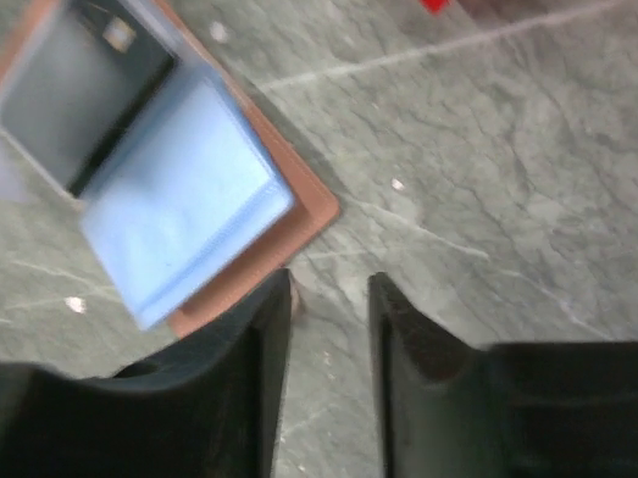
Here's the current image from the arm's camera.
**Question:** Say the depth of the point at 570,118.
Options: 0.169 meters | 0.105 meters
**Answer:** 0.169 meters

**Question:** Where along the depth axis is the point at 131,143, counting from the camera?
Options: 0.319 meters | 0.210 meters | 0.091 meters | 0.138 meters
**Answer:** 0.210 meters

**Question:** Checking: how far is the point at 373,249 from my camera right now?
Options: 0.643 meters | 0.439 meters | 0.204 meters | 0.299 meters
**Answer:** 0.204 meters

